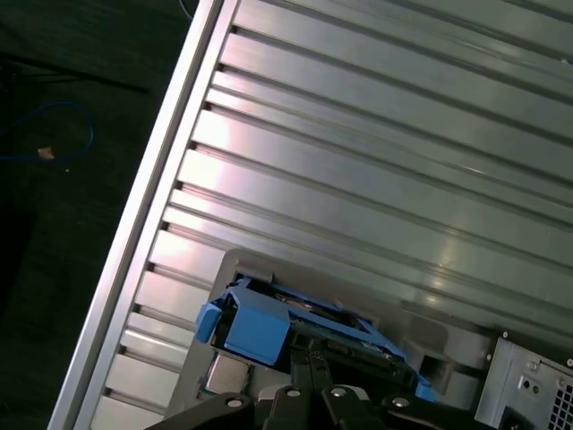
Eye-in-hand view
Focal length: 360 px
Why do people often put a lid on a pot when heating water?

A lid keeps heat and steam in, so the water boils sooner.

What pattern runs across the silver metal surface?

It has long parallel grooves running across it.

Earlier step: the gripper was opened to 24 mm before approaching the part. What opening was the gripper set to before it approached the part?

24 mm

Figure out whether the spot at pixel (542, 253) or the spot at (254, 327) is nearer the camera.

Going with the spot at (254, 327).

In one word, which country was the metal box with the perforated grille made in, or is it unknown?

Unknown

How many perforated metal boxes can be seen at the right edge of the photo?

Just one

